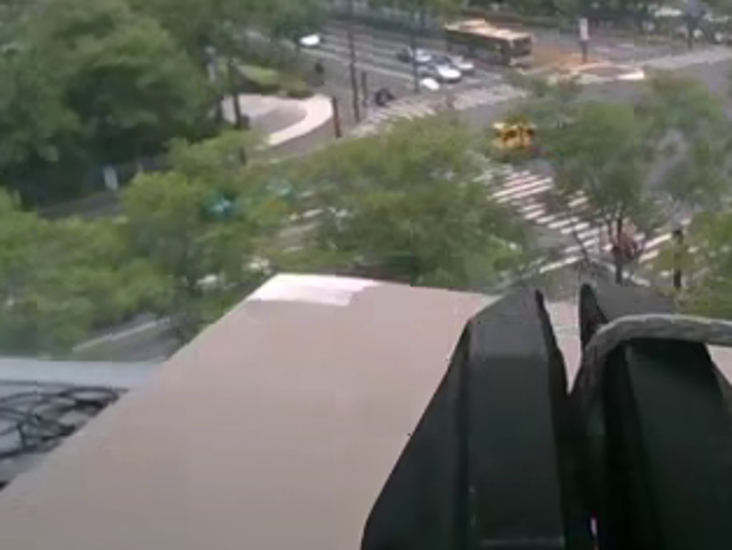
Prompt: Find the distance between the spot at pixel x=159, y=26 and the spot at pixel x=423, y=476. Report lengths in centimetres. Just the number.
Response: 103.6

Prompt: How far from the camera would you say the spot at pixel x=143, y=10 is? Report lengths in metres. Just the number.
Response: 1.037

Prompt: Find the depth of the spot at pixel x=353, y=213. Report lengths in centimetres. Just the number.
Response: 104.4

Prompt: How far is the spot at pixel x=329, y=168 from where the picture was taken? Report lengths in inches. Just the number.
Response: 40.8

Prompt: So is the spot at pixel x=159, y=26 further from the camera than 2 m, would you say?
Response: nope

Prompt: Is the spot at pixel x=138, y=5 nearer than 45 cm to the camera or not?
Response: nope

